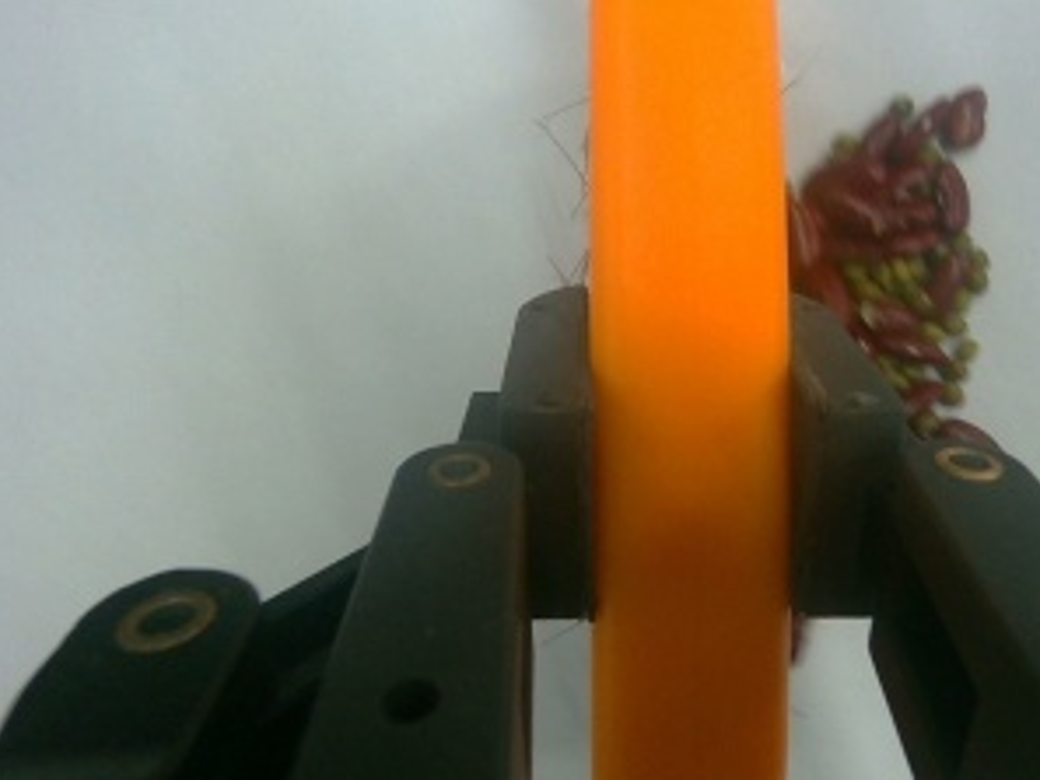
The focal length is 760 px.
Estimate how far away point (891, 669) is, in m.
0.08
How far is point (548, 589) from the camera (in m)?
0.08
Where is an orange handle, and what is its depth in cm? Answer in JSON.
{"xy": [688, 96], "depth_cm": 8.4}
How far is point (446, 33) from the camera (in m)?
0.18
